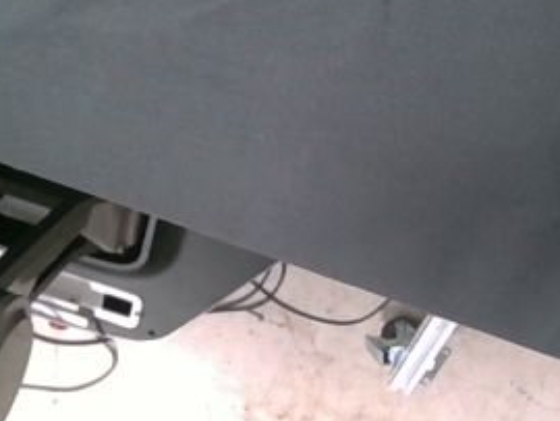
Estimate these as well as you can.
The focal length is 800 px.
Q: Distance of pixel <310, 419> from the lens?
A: About 63.7 inches.
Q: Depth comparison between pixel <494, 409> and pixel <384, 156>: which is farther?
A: Farther: pixel <494, 409>
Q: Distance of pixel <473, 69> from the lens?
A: 7.9 inches from the camera.
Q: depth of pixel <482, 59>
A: Depth: 7.8 inches.
